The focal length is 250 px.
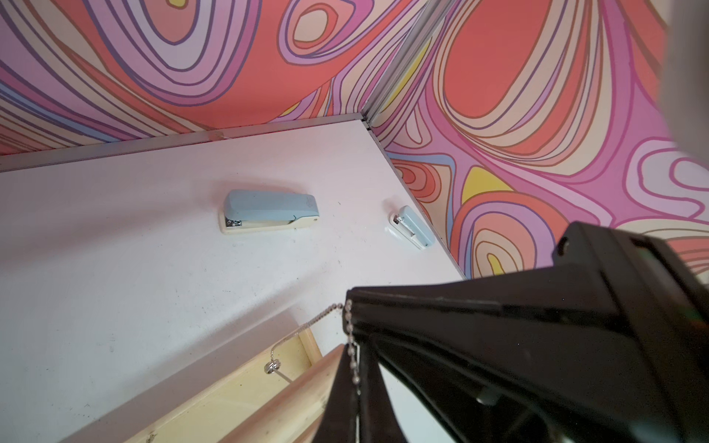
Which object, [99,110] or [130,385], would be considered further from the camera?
[99,110]

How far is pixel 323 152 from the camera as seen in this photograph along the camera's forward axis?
54.4 cm

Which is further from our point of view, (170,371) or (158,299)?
(158,299)

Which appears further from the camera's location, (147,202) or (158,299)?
(147,202)

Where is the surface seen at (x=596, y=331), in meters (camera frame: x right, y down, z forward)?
(0.061, 0.027, 0.062)

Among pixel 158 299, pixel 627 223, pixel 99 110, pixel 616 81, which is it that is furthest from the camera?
pixel 627 223

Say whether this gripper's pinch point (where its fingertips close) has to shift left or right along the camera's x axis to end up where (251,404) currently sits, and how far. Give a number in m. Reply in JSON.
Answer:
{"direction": "left", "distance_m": 0.127}

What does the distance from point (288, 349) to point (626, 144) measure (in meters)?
0.592

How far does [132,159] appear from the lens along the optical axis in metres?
0.355

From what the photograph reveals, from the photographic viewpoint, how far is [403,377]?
9.2 centimetres

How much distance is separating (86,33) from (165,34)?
72mm

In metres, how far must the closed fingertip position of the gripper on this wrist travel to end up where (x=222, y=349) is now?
0.296

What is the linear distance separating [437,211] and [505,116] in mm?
258

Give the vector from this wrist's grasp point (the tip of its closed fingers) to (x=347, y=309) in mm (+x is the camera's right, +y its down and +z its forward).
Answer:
(-3, -18, 0)

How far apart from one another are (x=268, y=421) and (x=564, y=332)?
12.2 cm

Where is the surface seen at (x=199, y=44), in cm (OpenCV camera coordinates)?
(-21.1, -22.0, 33.4)

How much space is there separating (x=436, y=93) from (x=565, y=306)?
59.8 centimetres

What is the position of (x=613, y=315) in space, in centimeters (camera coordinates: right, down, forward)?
(6.8, 2.4, 6.6)

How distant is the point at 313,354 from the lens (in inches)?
13.33

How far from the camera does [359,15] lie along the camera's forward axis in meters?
0.444

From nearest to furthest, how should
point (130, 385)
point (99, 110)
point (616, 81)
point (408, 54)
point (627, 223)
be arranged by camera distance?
point (130, 385)
point (99, 110)
point (616, 81)
point (627, 223)
point (408, 54)

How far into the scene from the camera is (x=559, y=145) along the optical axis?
44.6cm

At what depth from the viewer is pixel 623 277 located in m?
0.073

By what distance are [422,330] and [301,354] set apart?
1.080ft

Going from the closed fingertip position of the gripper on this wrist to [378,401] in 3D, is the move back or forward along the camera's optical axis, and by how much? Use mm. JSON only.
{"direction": "back", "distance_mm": 29}

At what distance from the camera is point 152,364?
277 millimetres

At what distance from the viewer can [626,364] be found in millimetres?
55
